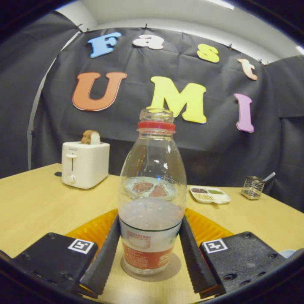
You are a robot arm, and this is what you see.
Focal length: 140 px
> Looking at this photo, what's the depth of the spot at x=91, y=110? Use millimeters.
Approximately 671 mm
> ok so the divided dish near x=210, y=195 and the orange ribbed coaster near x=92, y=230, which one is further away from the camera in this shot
The divided dish
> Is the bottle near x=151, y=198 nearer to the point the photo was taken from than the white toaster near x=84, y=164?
Yes
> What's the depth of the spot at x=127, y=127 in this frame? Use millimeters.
Approximately 687 mm
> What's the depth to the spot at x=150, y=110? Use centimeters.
Approximately 10.9 cm
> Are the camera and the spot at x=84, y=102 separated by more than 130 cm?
No
